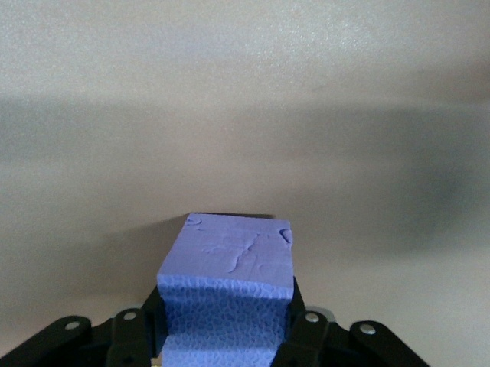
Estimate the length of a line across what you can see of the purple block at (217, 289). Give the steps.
Real size ≈ 5.6 cm
Endpoints: (159, 290), (292, 289)
Size in the image = sqrt((292 - 159)^2 + (290 - 289)^2) = 133 px
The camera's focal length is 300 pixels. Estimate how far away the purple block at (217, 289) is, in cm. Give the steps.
Distance = focal length * real size / size in the image = 300 * 5.6 / 133 = 12.6 cm
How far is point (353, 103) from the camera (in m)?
0.174
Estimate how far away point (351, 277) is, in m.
0.216
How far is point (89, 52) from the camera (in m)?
0.143
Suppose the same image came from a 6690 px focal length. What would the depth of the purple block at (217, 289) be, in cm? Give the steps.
Distance = focal length * real size / size in the image = 6690 * 5.6 / 133 = 281.7 cm
